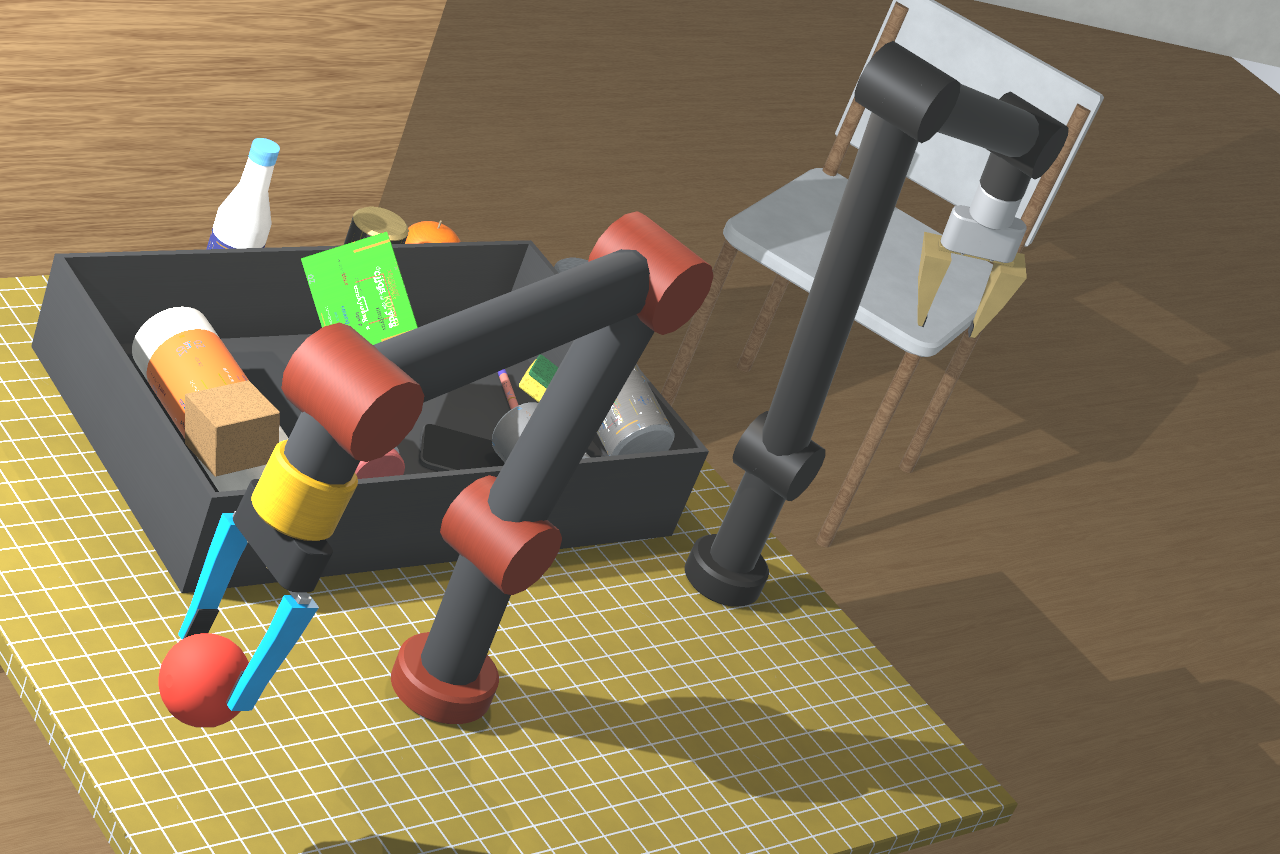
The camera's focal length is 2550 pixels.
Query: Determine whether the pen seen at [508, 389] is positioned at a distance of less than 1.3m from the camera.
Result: No.
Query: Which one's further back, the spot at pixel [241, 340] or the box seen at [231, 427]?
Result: The spot at pixel [241, 340].
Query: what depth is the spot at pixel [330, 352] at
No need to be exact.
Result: Approx. 2.0m.
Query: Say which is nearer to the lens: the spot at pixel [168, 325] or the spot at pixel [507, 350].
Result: The spot at pixel [507, 350].
